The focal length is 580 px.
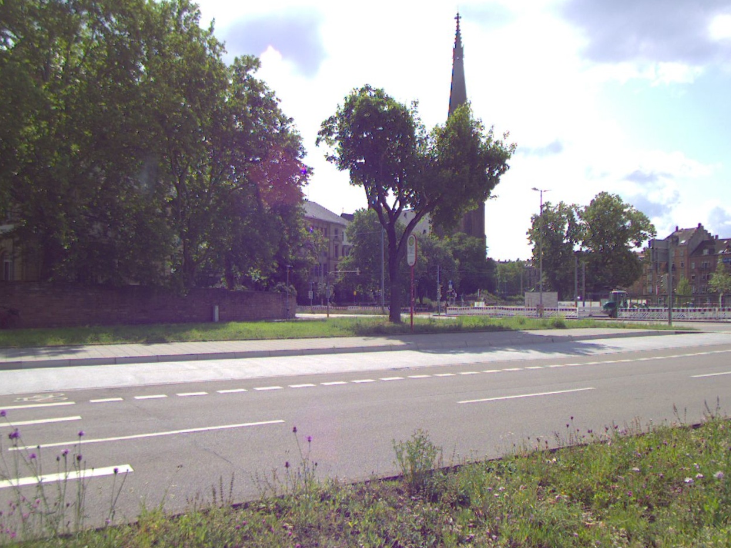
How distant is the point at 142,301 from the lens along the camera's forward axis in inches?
1360

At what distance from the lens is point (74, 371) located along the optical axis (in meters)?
11.3

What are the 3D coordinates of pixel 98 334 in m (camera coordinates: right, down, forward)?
(-7.83, 1.71, 16.37)

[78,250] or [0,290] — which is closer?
[0,290]

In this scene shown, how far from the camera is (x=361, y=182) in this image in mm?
27485

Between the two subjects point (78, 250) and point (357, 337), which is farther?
point (78, 250)

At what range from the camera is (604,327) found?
23668 mm

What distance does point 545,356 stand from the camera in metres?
15.6

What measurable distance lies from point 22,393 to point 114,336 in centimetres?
745

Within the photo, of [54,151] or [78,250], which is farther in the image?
[78,250]

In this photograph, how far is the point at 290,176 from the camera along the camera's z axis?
130 ft

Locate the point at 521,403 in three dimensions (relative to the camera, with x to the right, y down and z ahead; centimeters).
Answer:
(215, 173, 817)

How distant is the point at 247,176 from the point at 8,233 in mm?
15244

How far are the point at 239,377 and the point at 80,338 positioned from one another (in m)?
7.19

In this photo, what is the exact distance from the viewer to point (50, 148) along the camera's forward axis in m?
24.7

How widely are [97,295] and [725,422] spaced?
3158 centimetres

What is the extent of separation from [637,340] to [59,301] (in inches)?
1058

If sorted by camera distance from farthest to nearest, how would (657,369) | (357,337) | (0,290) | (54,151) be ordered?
(0,290), (54,151), (357,337), (657,369)

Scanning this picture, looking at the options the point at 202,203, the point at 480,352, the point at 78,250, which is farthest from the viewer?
the point at 202,203

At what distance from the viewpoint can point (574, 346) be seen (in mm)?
18700

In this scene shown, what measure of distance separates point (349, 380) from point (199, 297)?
31.0m

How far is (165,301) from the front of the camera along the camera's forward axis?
120 ft

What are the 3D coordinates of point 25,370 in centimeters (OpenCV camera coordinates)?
(-698, 191, 1133)
